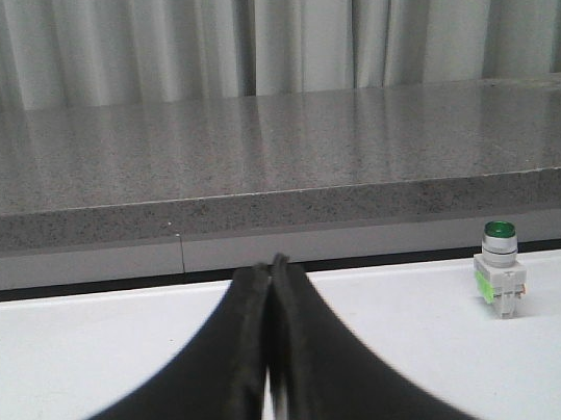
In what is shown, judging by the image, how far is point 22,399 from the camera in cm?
39.6

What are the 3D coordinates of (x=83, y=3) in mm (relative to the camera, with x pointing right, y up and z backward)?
(-398, 418, -1009)

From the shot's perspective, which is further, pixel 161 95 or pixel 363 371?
pixel 161 95

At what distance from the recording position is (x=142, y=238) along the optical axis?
0.522m

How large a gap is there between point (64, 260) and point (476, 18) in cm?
100.1

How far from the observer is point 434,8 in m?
1.124

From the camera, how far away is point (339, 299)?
19.79 inches

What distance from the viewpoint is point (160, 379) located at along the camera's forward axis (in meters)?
0.074

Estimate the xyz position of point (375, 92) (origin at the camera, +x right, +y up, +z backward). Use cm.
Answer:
(19.7, 24.6, -105.5)

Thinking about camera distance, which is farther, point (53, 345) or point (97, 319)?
point (97, 319)

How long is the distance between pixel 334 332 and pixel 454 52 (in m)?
1.205

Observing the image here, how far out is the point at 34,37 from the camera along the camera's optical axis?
1042 mm

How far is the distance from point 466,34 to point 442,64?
8.0cm

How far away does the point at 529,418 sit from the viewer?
35.6 centimetres

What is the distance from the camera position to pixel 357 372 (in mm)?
75

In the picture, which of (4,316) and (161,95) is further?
(161,95)

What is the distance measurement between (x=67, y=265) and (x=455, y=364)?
15.06 inches
